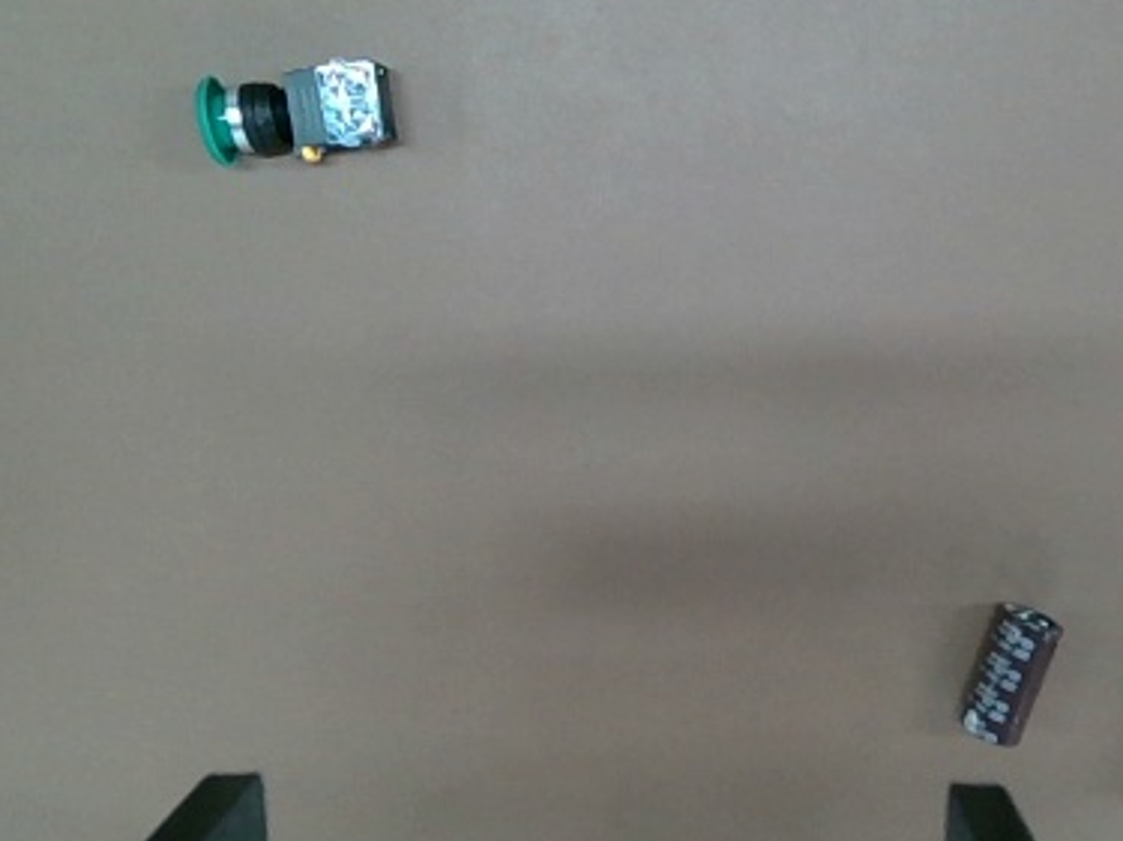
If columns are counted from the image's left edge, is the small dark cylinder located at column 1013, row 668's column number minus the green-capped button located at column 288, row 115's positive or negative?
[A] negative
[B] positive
B
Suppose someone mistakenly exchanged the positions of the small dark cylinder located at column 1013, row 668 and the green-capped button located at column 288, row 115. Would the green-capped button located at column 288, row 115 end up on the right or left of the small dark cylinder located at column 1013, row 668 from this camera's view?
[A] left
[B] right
B
